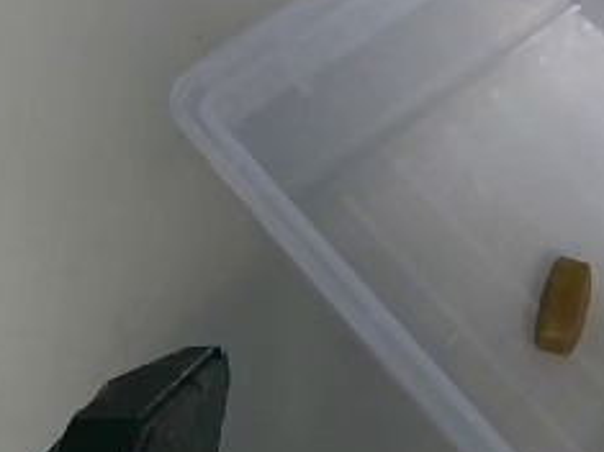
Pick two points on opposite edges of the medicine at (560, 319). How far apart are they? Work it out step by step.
Physical span ≈ 1.8 cm
Edge pixels: (554, 352), (572, 261)
Apparent span = √((572 − 554)² + (352 − 261)²) = 93 px
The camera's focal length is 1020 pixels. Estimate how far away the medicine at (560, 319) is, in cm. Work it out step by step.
Distance = focal length × physical span ÷ apparent span = 1020 × 1.8 ÷ 93 = 19.7 cm
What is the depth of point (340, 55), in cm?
21.4
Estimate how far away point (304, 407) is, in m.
0.190
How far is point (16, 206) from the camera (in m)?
0.206
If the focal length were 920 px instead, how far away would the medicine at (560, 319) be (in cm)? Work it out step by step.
Distance = focal length × physical span ÷ apparent span = 920 × 1.8 ÷ 93 = 17.8 cm
